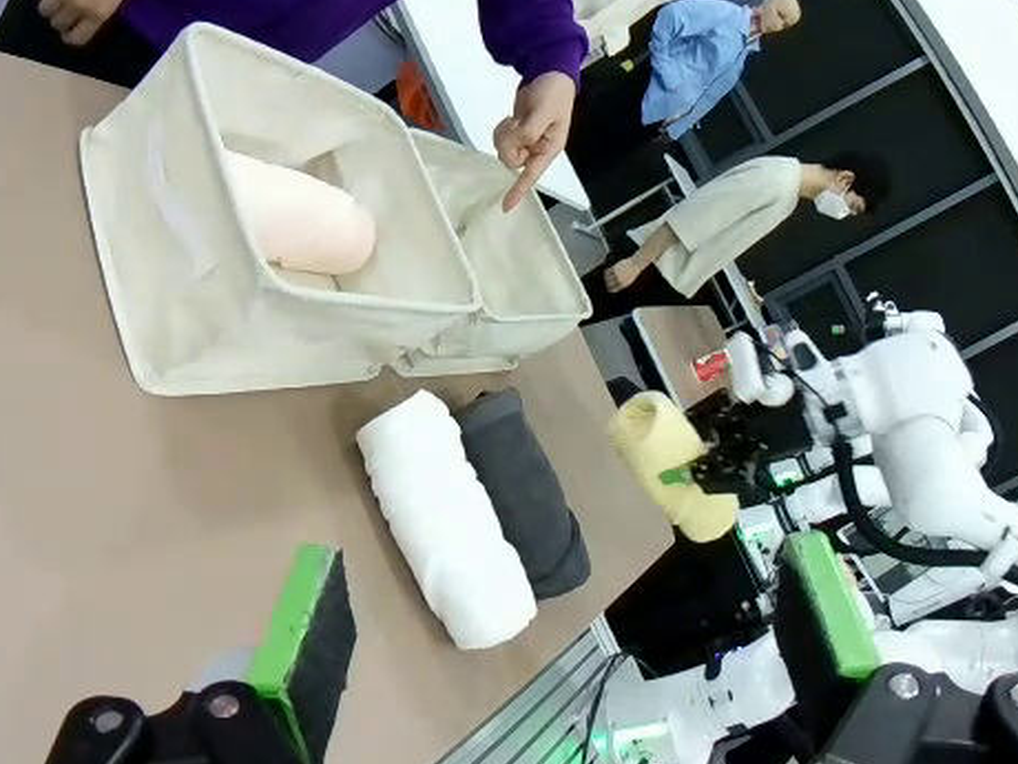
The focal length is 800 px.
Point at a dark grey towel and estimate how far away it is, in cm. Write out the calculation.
Position in the image: (507, 459)
Endpoints: (480, 398), (569, 589)
Span in the image = √((569 − 480)² + (589 − 398)²) = 211 px
Real span ≈ 20.1 cm
Distance = focal length × real span ÷ span in the image = 800 × 20.1 ÷ 211 = 76.2 cm
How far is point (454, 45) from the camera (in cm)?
148.8
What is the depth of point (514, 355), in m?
0.975
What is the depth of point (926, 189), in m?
3.965
